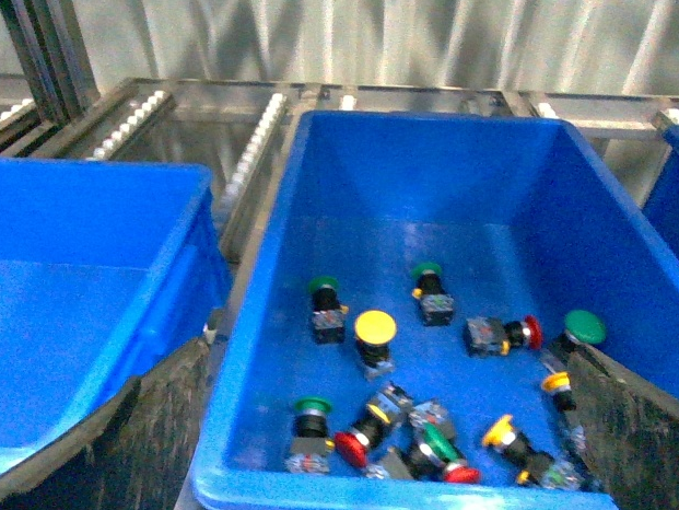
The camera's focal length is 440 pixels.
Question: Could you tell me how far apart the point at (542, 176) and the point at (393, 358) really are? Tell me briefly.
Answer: The distance separating the point at (542, 176) and the point at (393, 358) is roughly 34.1 centimetres.

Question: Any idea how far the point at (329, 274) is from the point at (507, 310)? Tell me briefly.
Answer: The 3D distance between the point at (329, 274) and the point at (507, 310) comes to 23.1 centimetres.

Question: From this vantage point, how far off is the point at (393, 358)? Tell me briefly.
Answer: From where the picture was taken, the point at (393, 358) is about 46.5 centimetres away.

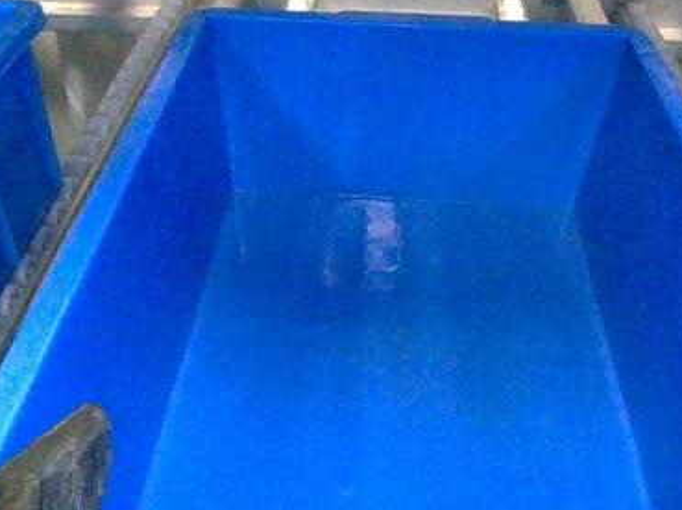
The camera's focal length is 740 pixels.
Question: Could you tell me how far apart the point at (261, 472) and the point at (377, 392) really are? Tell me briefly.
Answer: The distance separating the point at (261, 472) and the point at (377, 392) is roughly 10.2 centimetres.

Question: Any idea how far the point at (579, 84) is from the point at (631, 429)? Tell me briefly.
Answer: The 3D distance between the point at (579, 84) and the point at (631, 429) comes to 29.3 centimetres.

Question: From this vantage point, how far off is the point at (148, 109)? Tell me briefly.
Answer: From where the picture was taken, the point at (148, 109) is about 50.8 centimetres away.

